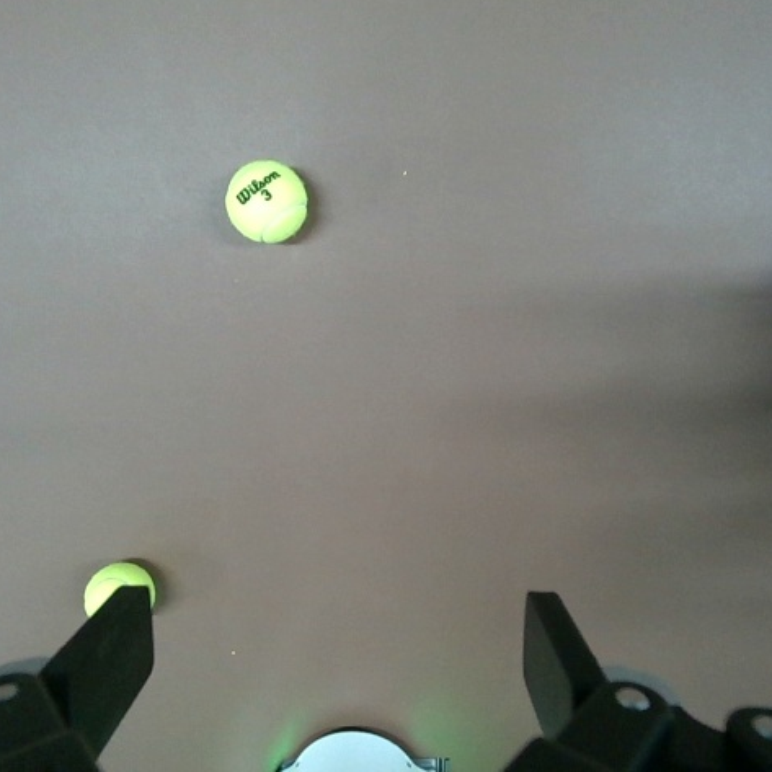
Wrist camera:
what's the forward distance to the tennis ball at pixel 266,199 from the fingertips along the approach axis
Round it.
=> roughly 0.37 metres
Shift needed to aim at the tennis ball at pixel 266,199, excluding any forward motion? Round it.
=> left: 0.08 metres and up: 0.18 metres
